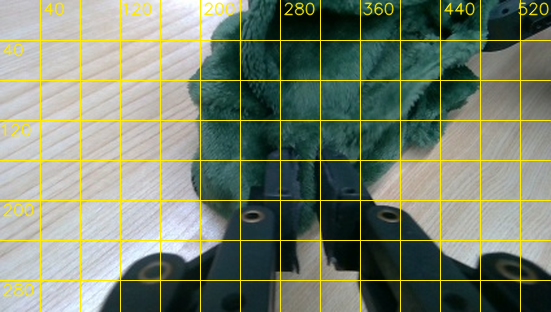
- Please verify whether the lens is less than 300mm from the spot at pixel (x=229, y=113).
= yes
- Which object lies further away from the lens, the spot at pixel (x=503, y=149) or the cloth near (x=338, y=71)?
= spot at pixel (x=503, y=149)
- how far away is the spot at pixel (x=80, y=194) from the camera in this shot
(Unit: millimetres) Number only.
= 137
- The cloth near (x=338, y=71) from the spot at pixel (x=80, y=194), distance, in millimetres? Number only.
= 136
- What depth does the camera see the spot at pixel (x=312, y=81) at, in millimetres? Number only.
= 125
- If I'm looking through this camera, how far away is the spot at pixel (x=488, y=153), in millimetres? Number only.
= 176
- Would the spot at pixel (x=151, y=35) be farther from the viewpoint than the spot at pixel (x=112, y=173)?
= yes
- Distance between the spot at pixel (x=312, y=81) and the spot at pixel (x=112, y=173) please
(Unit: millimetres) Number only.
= 109
